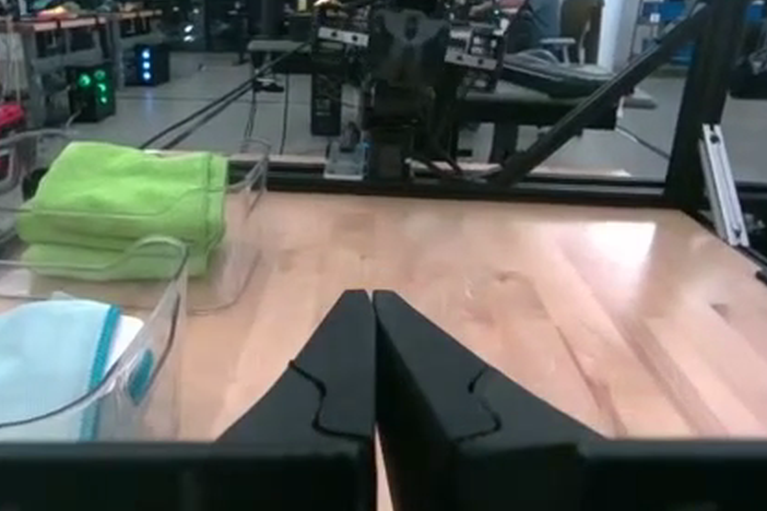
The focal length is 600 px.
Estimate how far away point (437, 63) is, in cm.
54.7
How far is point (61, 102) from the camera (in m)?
4.393
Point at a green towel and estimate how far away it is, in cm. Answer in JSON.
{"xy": [137, 194], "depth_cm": 50.7}
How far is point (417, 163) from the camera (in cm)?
79.6
